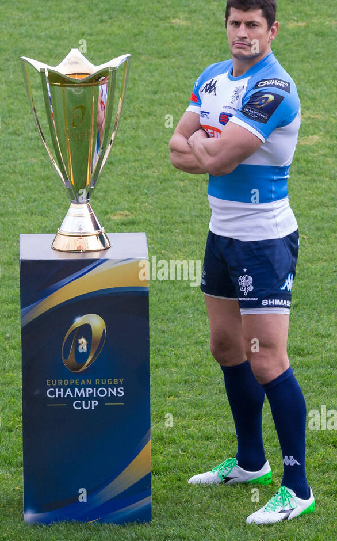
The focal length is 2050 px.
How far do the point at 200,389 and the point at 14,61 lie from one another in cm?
1271

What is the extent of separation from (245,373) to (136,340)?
0.89 metres

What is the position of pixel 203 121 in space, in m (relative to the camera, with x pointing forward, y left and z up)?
(8.73, -0.15, 0.63)

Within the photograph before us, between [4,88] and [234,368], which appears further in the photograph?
[4,88]

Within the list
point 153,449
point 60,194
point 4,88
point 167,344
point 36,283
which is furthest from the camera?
point 4,88

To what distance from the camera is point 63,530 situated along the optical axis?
8705 millimetres

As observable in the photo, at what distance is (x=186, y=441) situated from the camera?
1044 centimetres

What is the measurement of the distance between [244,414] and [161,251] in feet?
19.9

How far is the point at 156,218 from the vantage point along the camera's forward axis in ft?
55.0

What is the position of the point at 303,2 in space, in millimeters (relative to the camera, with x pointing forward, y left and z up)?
(26423, -1735, 3450)

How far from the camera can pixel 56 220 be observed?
16.6 meters

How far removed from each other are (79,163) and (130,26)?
16823 mm

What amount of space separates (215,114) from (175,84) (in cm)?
1381

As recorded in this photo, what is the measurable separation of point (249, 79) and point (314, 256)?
6925 millimetres

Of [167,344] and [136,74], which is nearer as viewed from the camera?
[167,344]

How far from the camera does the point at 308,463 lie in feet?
32.4

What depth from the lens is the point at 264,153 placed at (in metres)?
8.37

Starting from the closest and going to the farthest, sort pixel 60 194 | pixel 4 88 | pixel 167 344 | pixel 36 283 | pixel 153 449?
1. pixel 36 283
2. pixel 153 449
3. pixel 167 344
4. pixel 60 194
5. pixel 4 88

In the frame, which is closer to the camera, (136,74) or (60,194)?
(60,194)

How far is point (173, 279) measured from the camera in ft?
48.3

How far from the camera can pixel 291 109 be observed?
827 cm

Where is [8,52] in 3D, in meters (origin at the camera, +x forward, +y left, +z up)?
(24.07, 1.87, 2.55)

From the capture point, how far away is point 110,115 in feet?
27.6
